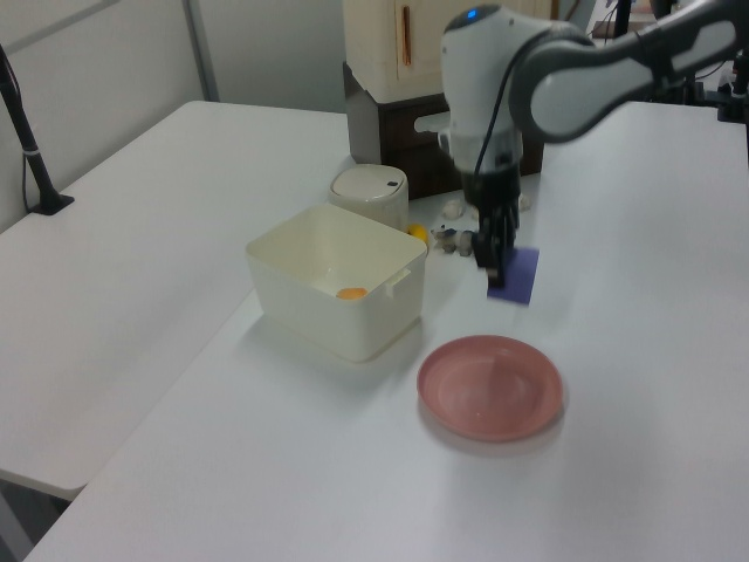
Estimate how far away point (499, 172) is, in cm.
89.6
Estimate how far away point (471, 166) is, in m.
0.885
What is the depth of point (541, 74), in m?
0.732
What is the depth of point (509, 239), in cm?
100.4
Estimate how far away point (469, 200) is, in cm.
92.7
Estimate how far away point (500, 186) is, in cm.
89.7
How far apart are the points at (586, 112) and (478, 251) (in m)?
0.244
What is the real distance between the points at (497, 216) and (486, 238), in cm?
4.4
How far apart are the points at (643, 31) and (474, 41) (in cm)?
17.8
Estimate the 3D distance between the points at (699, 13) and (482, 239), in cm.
34.6
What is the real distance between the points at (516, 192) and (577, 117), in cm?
18.3
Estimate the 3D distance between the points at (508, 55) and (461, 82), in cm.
6.1
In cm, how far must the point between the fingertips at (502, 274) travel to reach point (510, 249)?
3.7
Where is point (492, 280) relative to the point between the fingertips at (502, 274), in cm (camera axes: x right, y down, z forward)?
-2.1, 0.8, -3.5
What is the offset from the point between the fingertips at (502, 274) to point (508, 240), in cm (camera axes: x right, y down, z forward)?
0.8, -4.8, -0.2
